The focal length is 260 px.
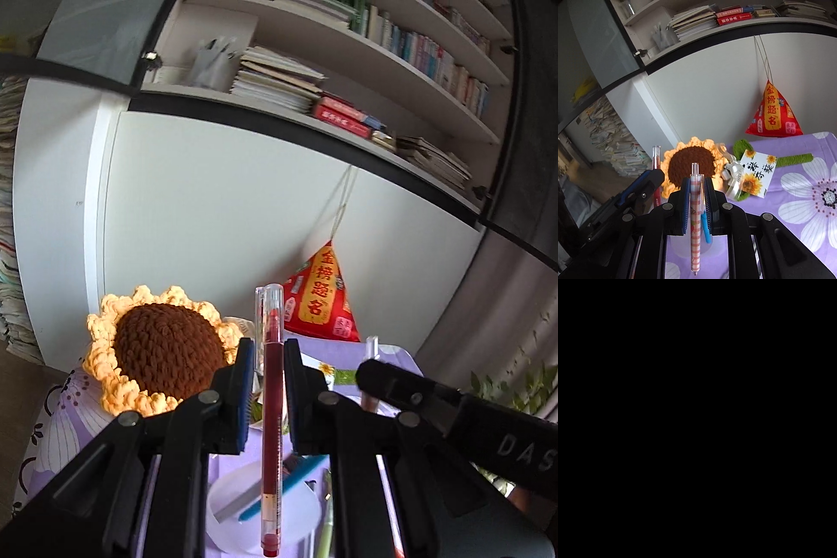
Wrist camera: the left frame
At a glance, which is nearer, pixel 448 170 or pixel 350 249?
pixel 350 249

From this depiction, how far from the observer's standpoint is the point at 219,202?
516 mm

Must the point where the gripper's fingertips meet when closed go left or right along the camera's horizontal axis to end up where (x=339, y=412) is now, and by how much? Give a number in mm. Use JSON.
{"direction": "right", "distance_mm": 22}

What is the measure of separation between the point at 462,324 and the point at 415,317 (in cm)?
20.2

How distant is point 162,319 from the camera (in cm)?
26.2

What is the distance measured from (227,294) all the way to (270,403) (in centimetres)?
53.6

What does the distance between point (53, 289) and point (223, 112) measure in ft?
1.864

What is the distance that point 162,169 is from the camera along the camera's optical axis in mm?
459

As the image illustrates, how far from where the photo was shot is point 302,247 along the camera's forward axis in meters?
0.599

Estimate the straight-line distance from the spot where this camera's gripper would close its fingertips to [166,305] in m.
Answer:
0.205

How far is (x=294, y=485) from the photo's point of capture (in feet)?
0.456

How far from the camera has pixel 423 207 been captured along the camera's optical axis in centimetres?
60.0

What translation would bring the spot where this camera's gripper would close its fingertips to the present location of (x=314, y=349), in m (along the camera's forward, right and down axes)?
(0.302, 0.062, 0.084)

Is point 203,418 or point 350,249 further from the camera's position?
point 350,249

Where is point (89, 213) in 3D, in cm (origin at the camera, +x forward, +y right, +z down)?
(42.7, -38.9, -13.6)

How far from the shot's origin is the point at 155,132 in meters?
0.418

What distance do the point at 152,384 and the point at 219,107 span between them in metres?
0.497

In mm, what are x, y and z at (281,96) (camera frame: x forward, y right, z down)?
(477, 8, -397)

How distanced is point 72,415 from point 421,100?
3.461ft

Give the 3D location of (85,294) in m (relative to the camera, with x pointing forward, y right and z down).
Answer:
(0.491, -0.446, 0.036)

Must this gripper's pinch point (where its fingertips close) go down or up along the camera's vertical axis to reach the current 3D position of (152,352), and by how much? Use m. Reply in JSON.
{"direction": "down", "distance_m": 0.038}

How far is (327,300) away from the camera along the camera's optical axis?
510 mm

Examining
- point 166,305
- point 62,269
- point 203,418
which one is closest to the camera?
point 203,418

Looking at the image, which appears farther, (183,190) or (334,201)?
(334,201)

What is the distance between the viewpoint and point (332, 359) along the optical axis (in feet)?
1.384

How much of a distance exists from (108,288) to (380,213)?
0.697m

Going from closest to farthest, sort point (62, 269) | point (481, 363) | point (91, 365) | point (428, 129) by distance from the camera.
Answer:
1. point (91, 365)
2. point (62, 269)
3. point (481, 363)
4. point (428, 129)
